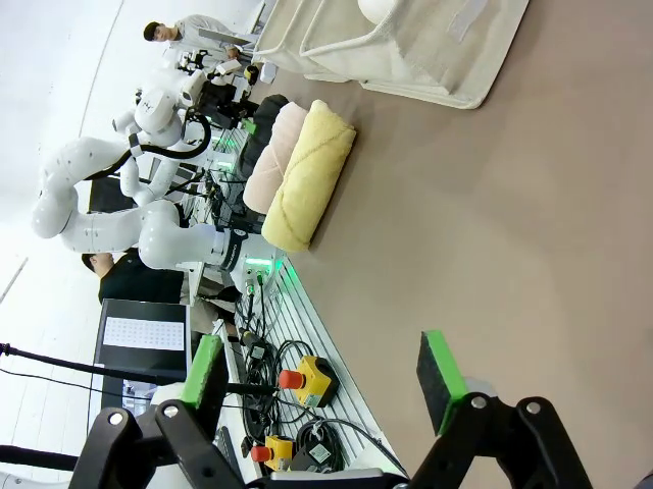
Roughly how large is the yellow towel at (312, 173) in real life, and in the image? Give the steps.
Real size ≈ 21.6 cm
Edge pixels: (282, 249), (336, 115)
Size in the image = sqrt((336 - 282)^2 + (249 - 115)^2) = 144 px
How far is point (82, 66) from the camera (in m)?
3.509
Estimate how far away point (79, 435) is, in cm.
201.6
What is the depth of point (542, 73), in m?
0.262
